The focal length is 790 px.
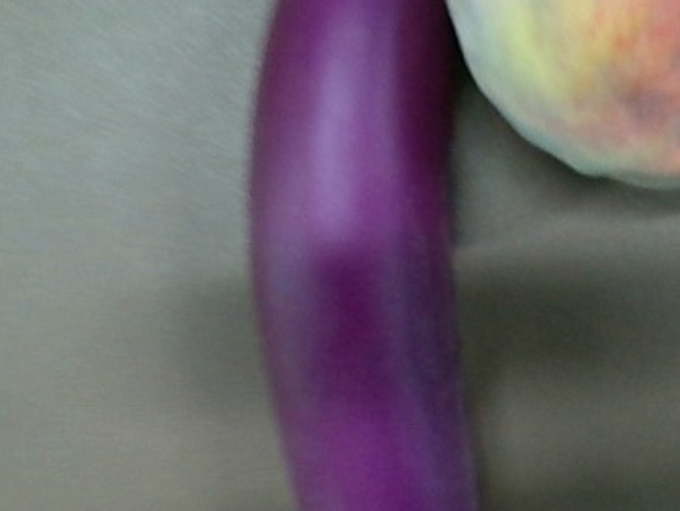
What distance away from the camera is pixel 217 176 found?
0.594 ft

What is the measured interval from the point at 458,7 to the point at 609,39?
0.031 metres

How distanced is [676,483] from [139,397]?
0.420 feet

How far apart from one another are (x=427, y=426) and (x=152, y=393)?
0.069 m

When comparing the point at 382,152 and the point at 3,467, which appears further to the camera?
the point at 3,467

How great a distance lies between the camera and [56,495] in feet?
0.621

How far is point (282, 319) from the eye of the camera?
0.155 m

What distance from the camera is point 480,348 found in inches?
7.12

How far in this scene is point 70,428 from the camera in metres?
0.187

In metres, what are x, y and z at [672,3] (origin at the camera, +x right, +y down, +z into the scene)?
(0.044, -0.034, 0.108)

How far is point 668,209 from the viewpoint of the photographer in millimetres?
177

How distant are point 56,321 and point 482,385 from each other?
101mm

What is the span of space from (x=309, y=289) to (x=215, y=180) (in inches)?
1.77

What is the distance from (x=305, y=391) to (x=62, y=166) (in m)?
0.079

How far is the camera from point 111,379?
18.6 cm

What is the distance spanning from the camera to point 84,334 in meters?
0.185

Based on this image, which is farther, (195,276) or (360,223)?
(195,276)

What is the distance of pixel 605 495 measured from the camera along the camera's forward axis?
18.3cm

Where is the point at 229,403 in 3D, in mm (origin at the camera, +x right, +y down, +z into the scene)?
(-26, 35, 186)

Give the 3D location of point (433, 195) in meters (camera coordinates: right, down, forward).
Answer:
(0.018, -0.011, 0.154)

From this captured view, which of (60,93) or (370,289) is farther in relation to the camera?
(60,93)
